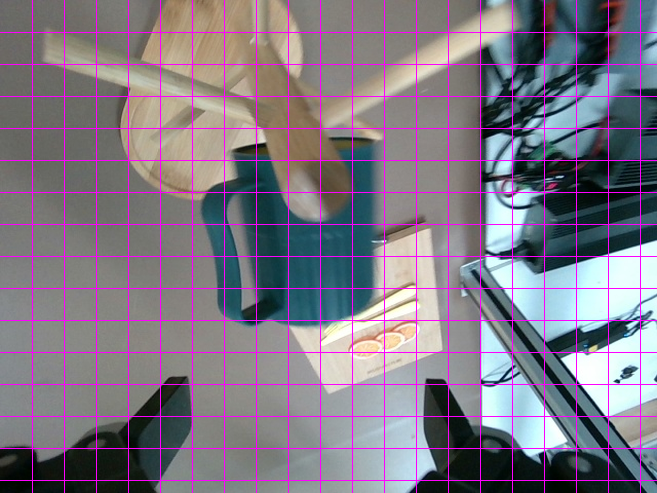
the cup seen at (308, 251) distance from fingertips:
63 mm
